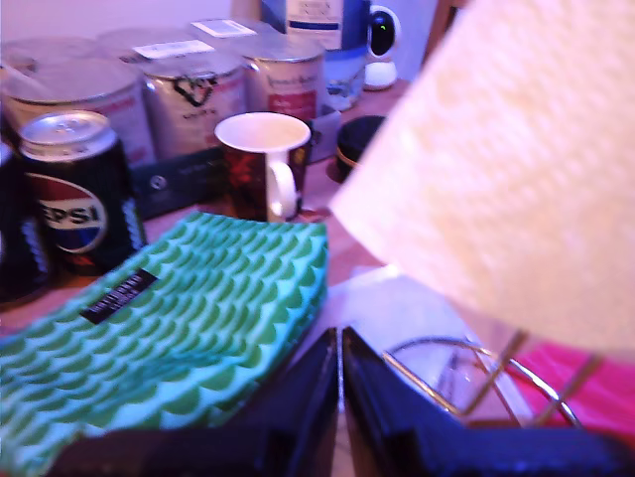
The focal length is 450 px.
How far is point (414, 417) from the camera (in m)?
0.082
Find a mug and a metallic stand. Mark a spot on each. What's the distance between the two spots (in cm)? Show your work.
Mug: at (265, 144), depth ≈ 39.2 cm
Metallic stand: at (571, 385), depth ≈ 28.9 cm
Gap across the image ≈ 27.5 cm
Depth gap = 39.2 − 28.9 = 10.3 cm
Total distance = √(gap across the image² + depth gap²) = √(27.5² + 10.3²) = 29.4 cm
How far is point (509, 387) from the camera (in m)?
0.287
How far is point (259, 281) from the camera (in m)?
0.289
